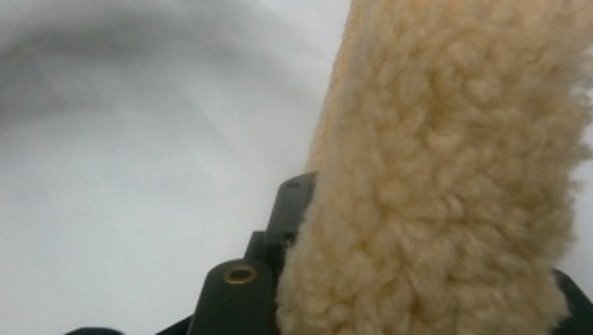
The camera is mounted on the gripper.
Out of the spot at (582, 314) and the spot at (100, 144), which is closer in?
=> The spot at (582, 314).
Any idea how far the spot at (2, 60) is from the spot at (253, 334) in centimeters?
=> 25.7 cm.
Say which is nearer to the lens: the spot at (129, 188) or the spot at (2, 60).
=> The spot at (129, 188).
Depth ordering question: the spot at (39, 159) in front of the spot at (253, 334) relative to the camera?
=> No.
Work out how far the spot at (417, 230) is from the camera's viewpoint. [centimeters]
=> 5.9 cm.
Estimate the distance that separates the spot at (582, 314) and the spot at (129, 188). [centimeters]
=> 17.8 cm.
